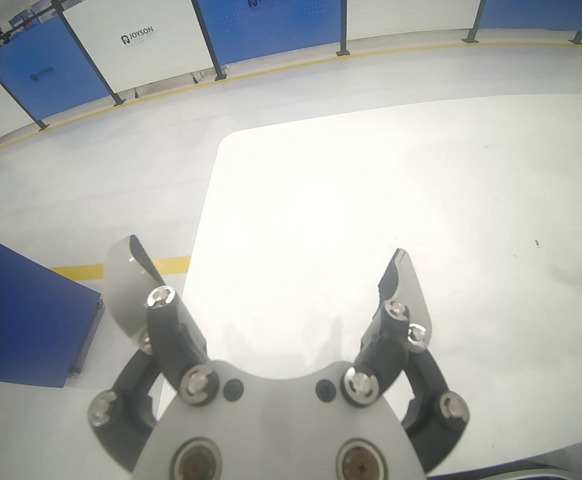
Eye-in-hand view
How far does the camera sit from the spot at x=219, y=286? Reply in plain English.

Somewhere near 30.3 cm.

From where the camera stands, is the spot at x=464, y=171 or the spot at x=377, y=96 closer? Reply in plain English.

That's the spot at x=464, y=171.

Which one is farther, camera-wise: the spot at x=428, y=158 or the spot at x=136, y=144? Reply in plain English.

The spot at x=136, y=144 sits farther back.

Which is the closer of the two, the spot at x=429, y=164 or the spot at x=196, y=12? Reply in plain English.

I'd say the spot at x=429, y=164.

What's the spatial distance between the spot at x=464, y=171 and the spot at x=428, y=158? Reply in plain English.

Estimated: 6.1 cm.

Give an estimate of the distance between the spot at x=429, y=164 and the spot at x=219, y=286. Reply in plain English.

The distance is about 39.9 cm.

